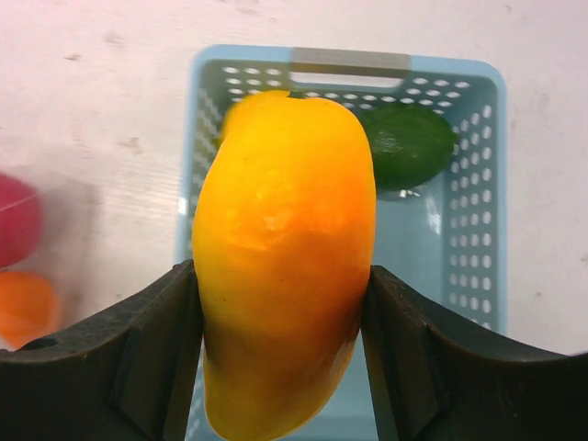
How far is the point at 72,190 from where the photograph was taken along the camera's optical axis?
335 millimetres

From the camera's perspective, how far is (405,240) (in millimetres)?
337

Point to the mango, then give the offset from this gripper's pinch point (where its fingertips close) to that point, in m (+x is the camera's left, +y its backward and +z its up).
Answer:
(284, 239), offset (-0.002, 0.046, 0.013)

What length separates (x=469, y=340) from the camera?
0.075 meters

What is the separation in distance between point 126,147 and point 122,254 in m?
0.091

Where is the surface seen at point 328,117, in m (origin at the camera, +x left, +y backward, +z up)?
(-0.010, -0.117, 0.030)

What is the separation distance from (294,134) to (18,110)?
33.7cm

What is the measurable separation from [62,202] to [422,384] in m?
0.340

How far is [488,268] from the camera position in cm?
26.6

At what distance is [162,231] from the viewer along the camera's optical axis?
33.4cm

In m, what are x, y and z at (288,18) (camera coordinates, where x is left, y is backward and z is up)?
(0.004, -0.352, 0.179)

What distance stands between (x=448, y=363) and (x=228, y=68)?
0.253 metres

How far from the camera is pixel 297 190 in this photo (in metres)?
0.104

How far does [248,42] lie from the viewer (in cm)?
34.9

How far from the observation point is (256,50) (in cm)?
26.3

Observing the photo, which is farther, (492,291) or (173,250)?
(173,250)

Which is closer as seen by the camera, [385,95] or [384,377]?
[384,377]

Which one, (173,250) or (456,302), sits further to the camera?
(173,250)
